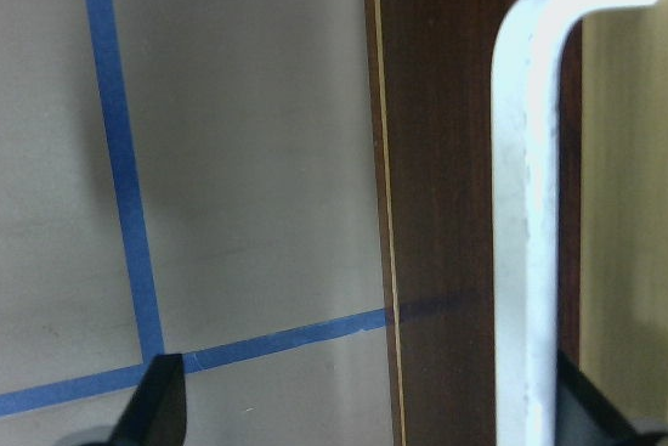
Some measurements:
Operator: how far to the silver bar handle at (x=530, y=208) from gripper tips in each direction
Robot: 3.5 centimetres right, 5.2 centimetres up and 3.6 centimetres back in the gripper frame.
